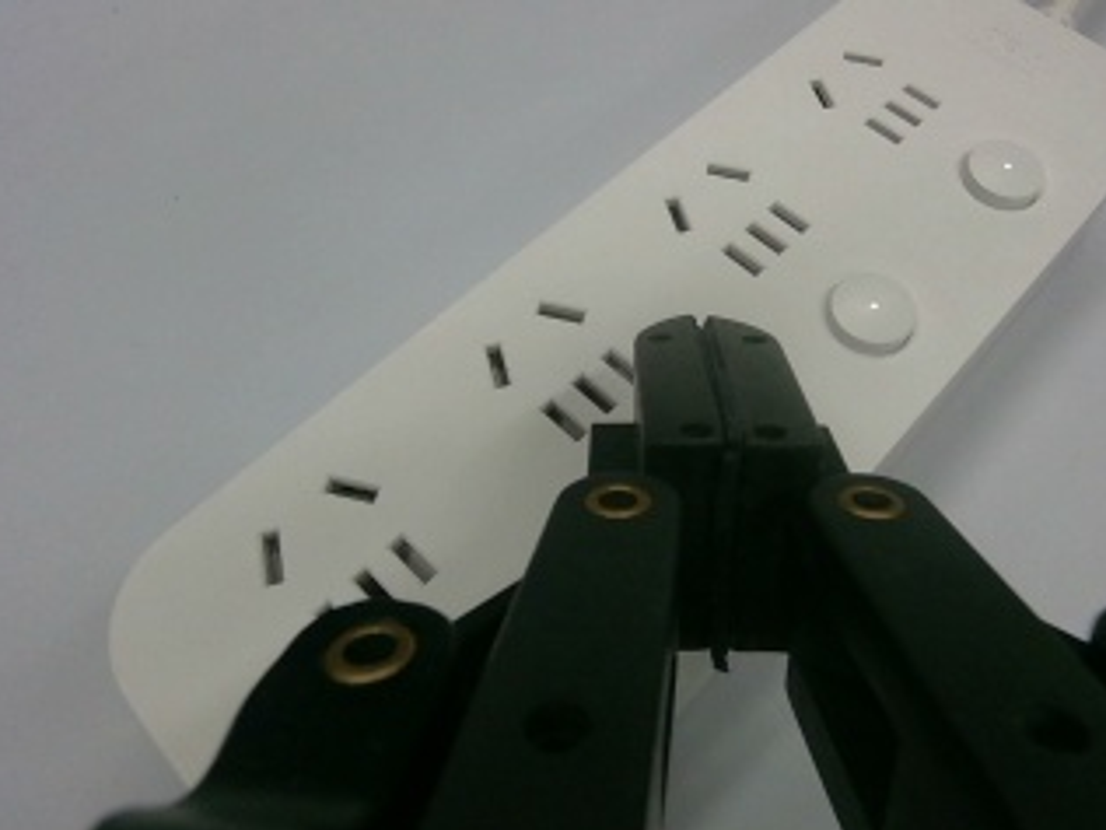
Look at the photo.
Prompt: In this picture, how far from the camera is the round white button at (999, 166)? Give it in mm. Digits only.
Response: 141

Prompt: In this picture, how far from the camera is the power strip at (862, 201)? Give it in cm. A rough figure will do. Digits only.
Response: 14

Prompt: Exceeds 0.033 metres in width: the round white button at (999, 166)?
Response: Nope

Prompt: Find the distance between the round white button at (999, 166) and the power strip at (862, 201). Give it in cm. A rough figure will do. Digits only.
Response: 3

